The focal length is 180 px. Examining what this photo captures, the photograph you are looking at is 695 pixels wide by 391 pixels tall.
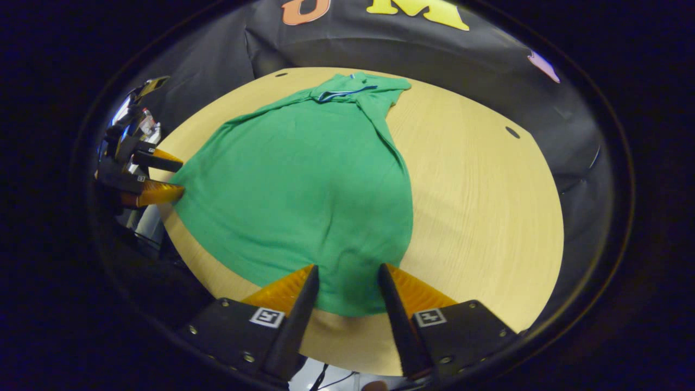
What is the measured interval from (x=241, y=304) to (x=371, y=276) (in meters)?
0.104

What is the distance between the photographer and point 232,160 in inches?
7.94

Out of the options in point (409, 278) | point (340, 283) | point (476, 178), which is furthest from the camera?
point (476, 178)

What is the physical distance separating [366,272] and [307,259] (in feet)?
0.171

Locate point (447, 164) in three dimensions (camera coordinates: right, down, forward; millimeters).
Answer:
(131, -55, 199)

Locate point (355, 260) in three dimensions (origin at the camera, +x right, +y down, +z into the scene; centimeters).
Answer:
(0.7, 5.7, 13.9)

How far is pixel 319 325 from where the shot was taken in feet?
0.355

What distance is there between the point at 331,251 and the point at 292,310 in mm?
76

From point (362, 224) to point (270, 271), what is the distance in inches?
3.88

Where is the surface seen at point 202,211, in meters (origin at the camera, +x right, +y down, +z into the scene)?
(-0.183, 0.016, 0.160)

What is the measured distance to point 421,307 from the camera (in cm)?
7.1

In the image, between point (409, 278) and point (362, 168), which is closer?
point (409, 278)

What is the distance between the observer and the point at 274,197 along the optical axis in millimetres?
171

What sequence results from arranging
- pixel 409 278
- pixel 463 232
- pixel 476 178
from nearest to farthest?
pixel 409 278 → pixel 463 232 → pixel 476 178

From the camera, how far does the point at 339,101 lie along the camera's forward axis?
0.277 m

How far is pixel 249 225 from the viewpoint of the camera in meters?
0.154

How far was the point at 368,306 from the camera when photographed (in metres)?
0.117

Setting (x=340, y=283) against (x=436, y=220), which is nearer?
(x=340, y=283)

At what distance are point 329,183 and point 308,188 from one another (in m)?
0.023

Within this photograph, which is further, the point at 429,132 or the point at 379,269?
the point at 429,132

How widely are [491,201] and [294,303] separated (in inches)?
9.52

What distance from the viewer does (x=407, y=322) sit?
0.195ft

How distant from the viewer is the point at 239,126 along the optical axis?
0.246 metres
